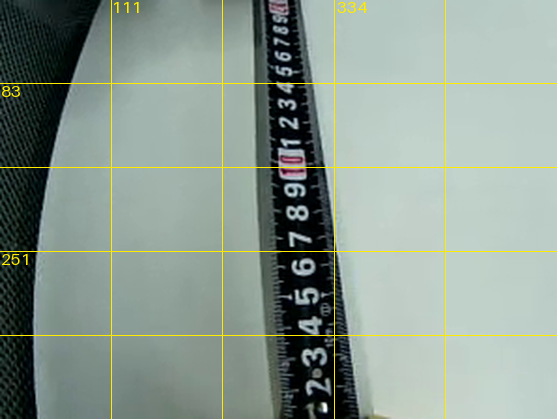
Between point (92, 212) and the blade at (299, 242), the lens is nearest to the blade at (299, 242).
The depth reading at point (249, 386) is five inches.
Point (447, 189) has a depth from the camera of six inches.
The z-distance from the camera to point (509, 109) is six inches.
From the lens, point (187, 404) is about five inches away.
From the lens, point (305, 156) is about six inches away.
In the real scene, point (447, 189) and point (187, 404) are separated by five inches, point to point.
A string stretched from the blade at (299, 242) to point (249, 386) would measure two inches.
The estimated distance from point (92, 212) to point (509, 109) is eight inches.
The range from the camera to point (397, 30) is seven inches.
